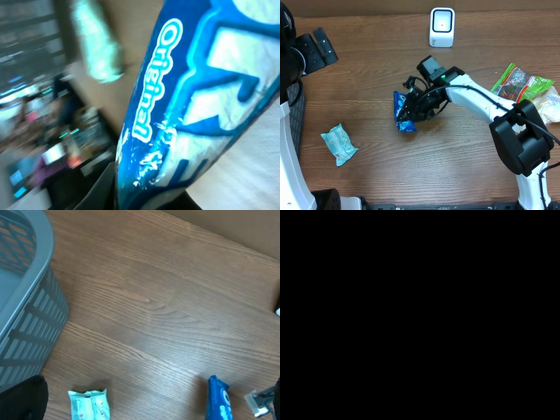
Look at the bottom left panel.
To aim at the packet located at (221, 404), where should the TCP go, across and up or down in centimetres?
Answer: right: 11.6 centimeters and down: 25.2 centimeters
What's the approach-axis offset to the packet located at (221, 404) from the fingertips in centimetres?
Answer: 20.8 centimeters
